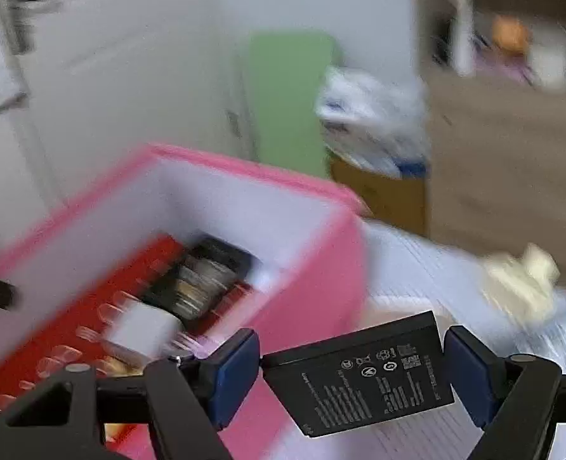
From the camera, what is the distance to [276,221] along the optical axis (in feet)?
1.169

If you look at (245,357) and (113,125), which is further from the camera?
(113,125)

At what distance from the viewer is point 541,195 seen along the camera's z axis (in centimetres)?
95.9

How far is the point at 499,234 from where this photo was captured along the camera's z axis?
3.605ft

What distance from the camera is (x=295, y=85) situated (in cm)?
159.1

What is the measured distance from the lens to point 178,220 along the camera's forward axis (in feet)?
1.433

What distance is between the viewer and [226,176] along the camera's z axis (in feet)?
1.190

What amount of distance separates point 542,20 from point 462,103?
343 mm

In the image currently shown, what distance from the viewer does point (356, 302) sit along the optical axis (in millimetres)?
339

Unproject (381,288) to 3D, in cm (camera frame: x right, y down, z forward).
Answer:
(8.1, 4.8, 38.1)

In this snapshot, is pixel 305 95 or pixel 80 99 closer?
pixel 80 99

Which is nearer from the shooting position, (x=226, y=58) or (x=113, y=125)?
(x=113, y=125)

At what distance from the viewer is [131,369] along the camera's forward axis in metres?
0.326

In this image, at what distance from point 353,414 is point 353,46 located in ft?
4.777

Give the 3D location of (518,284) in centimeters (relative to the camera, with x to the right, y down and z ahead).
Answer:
(17.5, 4.1, 32.1)

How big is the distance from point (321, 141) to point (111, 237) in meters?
1.311

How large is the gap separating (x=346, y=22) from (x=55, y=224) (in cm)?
128.8
